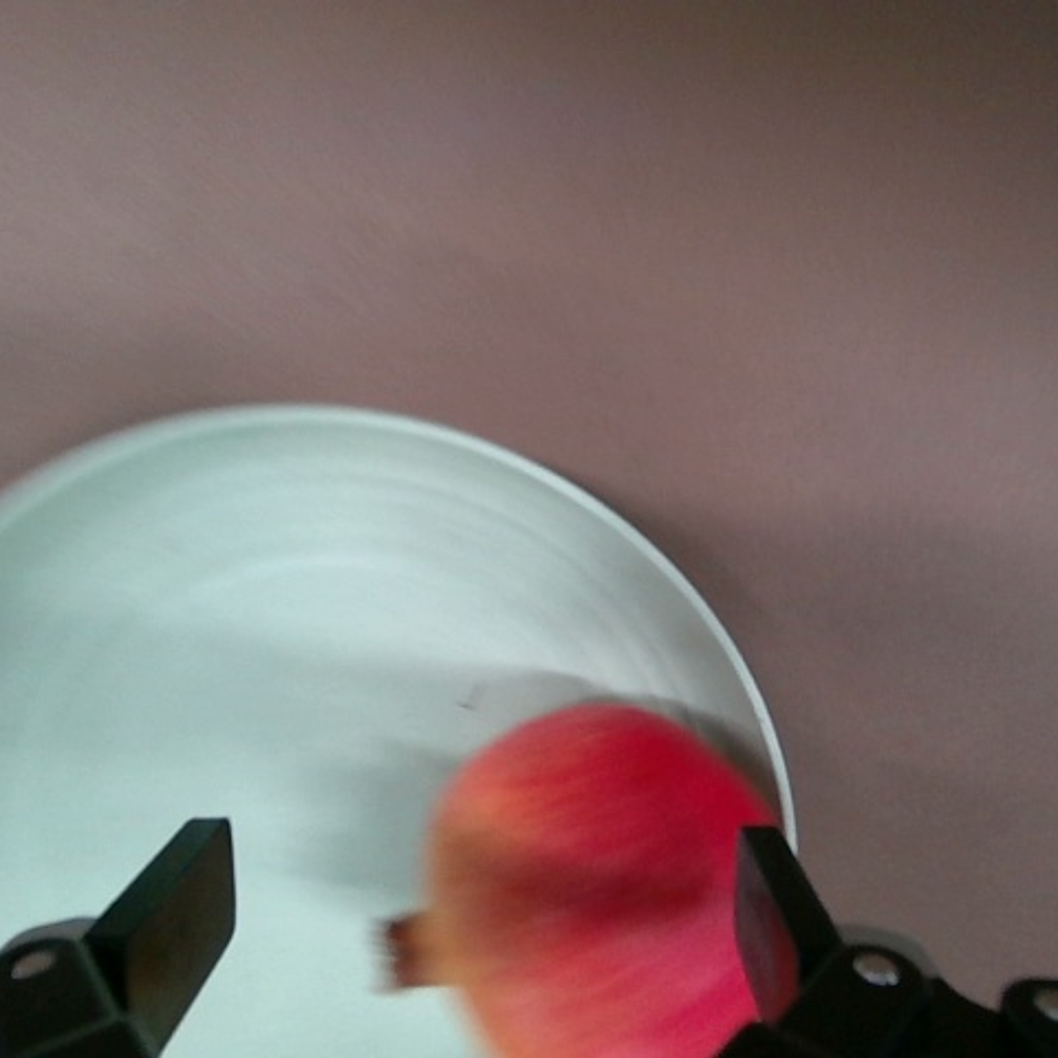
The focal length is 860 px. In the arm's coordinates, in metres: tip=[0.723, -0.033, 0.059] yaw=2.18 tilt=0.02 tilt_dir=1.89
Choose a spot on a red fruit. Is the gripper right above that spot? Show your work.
Red fruit: at (583, 838)
Going straight down, the gripper lands at: (492, 832)
Gap right in the image ≈ 0.017 m
Gap up in the image ≈ 0.000 m
Image right, in the arm's axes = (cos(yaw), sin(yaw)) = (cos(2.18), sin(2.18)) = (-0.572, 0.820)
Image up, in the arm's axes = (-sin(yaw), cos(yaw)) = (-0.820, -0.572)
Move = gap right · image right + gap up · image up = 0.017 · (-0.572, 0.820) + 0.000 · (-0.820, -0.572) = (-0.010, 0.014) m
Target = tip + move = (0.723, -0.033) + (-0.010, 0.014) = (0.713, -0.019) m
Distance to move = √((-0.010)² + 0.014²) = 0.017 m
Lined up (within 0.02 m)? 0.017 < 0.02, so yes
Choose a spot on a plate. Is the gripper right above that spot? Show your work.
Plate: at (261, 618)
Going straight down, the gripper lands at: (492, 832)
Gap right in the image ≈ -0.058 m
Gap up in the image ≈ 0.034 m
Image right, in the arm's axes = (cos(yaw), sin(yaw)) = (cos(2.18), sin(2.18)) = (-0.572, 0.820)
Image up, in the arm's axes = (-sin(yaw), cos(yaw)) = (-0.820, -0.572)
Move = gap right · image right + gap up · image up = -0.058 · (-0.572, 0.820) + 0.034 · (-0.820, -0.572) = (0.005, -0.067) m
Target = tip + move = (0.723, -0.033) + (0.005, -0.067) = (0.728, -0.100) m
Distance to move = √(0.005² + (-0.067)²) = 0.067 m
Lined up (within 0.02 m)? 0.067 ≥ 0.02, so no
